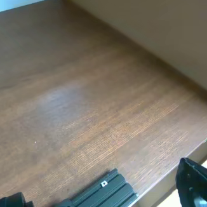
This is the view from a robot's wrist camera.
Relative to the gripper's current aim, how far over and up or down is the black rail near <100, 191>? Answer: Right 4.2 cm, then down 23.1 cm
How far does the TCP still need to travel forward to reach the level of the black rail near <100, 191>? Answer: 17.9 cm
